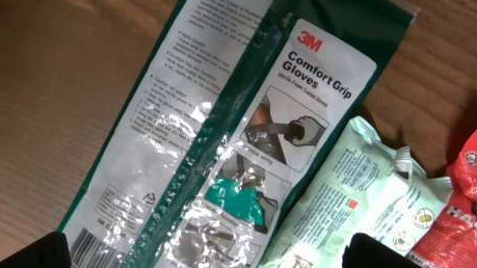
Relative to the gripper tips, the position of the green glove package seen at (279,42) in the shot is higher.
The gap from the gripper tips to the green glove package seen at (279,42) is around 15.4 cm.
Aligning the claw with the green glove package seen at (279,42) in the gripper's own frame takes 4.7 cm right and 3.0 cm up.
